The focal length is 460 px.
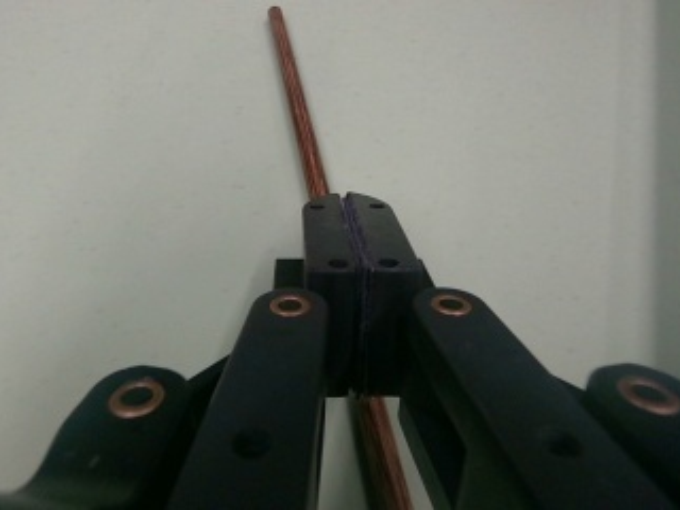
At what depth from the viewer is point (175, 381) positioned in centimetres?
6.3

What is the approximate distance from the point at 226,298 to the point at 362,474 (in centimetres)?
5.9

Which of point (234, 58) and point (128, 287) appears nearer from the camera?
point (128, 287)

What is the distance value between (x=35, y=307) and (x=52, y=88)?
0.256 ft

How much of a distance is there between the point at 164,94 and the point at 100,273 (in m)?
0.065

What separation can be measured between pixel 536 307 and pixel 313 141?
3.27 inches

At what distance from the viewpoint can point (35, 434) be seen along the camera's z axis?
0.361ft

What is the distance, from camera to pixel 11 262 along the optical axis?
12.8cm

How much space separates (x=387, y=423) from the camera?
0.324 feet

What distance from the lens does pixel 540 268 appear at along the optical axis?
0.137 m

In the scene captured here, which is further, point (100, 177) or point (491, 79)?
point (491, 79)

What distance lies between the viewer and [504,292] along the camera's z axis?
0.133m

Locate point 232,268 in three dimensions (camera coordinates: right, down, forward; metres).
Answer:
(-0.031, 0.004, 0.133)

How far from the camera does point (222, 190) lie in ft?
0.466

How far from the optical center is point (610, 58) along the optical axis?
0.171m

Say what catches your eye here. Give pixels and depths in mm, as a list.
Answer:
- chopstick [298, 117]: 152 mm

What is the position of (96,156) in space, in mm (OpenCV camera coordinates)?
(-78, -32, 143)
